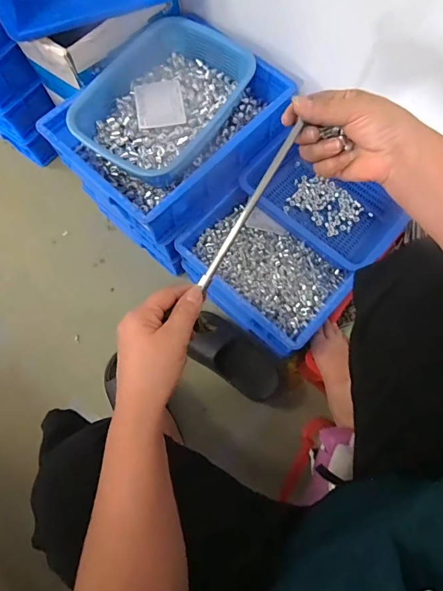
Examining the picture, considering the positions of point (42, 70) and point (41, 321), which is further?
point (41, 321)

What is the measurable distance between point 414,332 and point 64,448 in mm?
397

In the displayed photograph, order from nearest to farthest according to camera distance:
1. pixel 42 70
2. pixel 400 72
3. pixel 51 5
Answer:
pixel 400 72
pixel 51 5
pixel 42 70

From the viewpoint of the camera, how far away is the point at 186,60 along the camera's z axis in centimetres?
77.7

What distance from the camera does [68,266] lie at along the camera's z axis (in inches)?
37.39

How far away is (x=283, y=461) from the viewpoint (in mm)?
841

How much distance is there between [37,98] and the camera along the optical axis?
2.830 feet

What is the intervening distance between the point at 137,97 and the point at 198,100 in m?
0.118

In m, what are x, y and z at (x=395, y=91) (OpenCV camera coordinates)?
(0.297, -0.350, 0.638)

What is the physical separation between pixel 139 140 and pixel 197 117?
119 mm

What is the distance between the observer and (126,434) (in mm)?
325

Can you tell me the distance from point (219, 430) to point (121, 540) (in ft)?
1.771

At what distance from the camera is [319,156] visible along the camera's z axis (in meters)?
0.364

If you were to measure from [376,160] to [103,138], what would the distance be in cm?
55.9

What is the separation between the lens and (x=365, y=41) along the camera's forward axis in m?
0.622

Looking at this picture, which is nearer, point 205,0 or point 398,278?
point 398,278

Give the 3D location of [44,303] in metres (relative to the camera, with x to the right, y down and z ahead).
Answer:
(-0.420, 0.015, 0.924)

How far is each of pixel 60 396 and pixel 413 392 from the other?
69.8 cm

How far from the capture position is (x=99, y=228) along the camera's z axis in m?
0.969

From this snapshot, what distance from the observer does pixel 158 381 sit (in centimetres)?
33.6

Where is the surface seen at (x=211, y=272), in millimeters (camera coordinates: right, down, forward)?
(-10, -23, 373)

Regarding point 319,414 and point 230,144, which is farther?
point 319,414

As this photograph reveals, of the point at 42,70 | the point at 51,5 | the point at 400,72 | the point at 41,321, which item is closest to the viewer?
the point at 400,72
